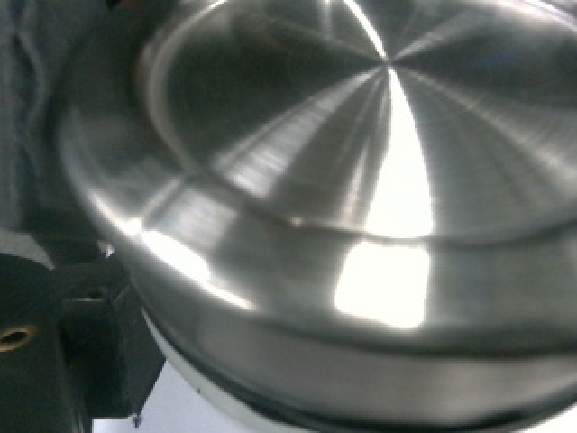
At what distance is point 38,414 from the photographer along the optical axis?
0.052 meters

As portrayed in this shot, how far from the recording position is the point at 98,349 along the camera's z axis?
0.071m

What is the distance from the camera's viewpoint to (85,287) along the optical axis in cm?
7.1

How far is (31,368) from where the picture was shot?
59mm

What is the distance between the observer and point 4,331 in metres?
0.066

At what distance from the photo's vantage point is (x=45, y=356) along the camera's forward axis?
0.061 metres
